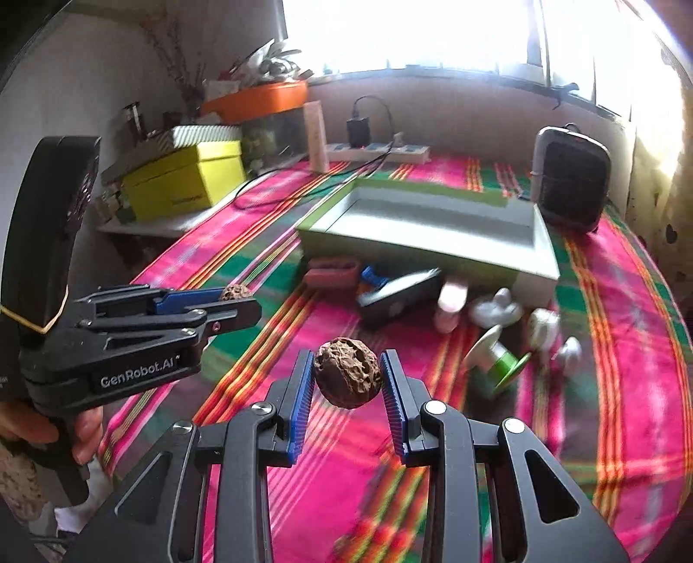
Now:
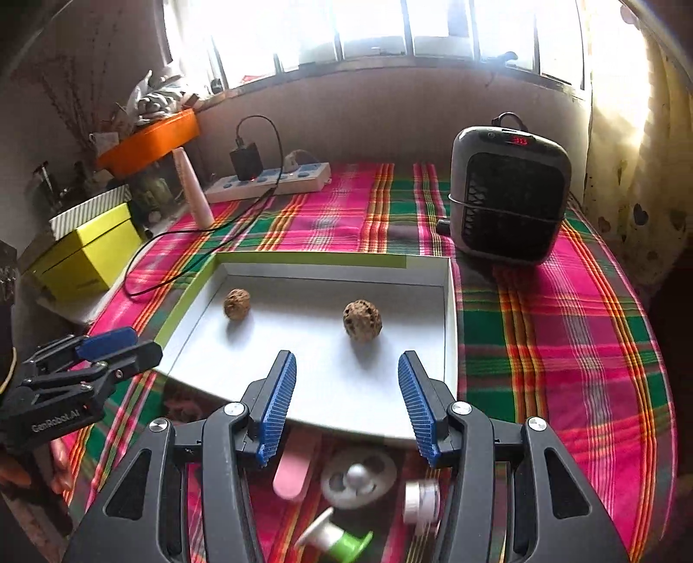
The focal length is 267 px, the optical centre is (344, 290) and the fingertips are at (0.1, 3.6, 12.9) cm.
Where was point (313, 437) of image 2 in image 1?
[465, 278]
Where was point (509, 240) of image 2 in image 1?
[571, 206]
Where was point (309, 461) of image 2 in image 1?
[467, 288]
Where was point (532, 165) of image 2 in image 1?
[586, 155]
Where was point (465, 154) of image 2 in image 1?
[544, 142]
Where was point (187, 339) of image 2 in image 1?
[334, 223]
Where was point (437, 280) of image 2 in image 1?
[526, 219]
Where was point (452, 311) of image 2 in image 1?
[541, 230]
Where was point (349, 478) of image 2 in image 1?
[498, 298]
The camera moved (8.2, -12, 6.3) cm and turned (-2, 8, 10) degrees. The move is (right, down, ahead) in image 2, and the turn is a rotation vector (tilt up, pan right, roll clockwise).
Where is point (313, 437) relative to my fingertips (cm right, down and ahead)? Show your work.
Same point in image 1: (465, 278)
Lens distortion: too large to triangulate
Estimated depth ≈ 14.2 cm
Right of the camera ≈ -1.9 cm
Down from the camera ≈ 8.8 cm
Offset = (right, down, depth) - fingertips = (-1.9, 8.8, 14.2) - (0.1, 3.6, 12.9) = (-2.0, 5.2, 1.3) cm
Between the fingers? no
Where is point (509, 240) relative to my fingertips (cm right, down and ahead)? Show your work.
Same point in image 1: (571, 206)
Lens distortion: too large to triangulate
Estimated depth ≈ 21.3 cm
Right of the camera ≈ 15.5 cm
Down from the camera ≈ -4.7 cm
Offset = (right, down, depth) - fingertips = (15.5, -4.7, 21.3) - (0.1, 3.6, 12.9) = (15.4, -8.3, 8.4) cm
Between the fingers? no
